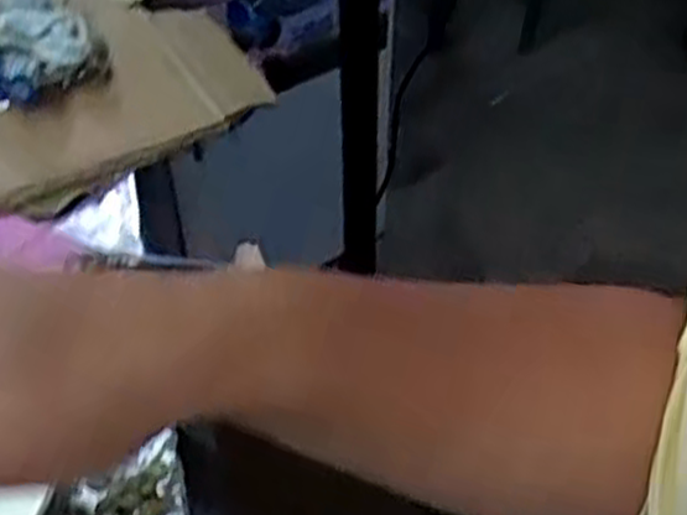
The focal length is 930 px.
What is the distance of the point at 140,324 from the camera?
25.0 centimetres

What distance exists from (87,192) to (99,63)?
0.144 meters

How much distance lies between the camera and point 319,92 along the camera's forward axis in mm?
1072

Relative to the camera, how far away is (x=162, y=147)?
1.957ft

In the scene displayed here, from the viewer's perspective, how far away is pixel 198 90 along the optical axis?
65.1 centimetres

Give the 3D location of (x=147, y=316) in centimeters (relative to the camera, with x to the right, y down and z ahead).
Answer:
(-5.2, 1.6, 25.1)

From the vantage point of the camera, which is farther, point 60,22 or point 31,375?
point 60,22

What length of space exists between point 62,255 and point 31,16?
23.2 centimetres

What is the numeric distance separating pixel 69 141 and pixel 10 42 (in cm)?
8.0

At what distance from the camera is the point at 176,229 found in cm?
63.8

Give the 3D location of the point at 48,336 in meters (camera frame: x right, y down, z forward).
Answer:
(-0.075, 0.020, 0.243)

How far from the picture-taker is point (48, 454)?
9.79 inches

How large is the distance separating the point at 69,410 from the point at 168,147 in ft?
1.216

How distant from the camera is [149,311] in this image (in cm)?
25.2

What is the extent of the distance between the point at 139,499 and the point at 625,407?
0.767 feet

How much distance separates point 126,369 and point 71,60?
0.451 m

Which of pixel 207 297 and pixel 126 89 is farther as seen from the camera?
pixel 126 89

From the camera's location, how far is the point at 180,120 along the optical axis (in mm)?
628

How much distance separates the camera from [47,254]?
0.536 metres

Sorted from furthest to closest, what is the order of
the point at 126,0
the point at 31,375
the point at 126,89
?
the point at 126,0
the point at 126,89
the point at 31,375

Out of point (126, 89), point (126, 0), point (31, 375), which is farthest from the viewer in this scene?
point (126, 0)

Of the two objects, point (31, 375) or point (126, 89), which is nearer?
point (31, 375)

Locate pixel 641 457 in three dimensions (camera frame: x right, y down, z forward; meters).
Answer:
(0.100, 0.067, 0.304)
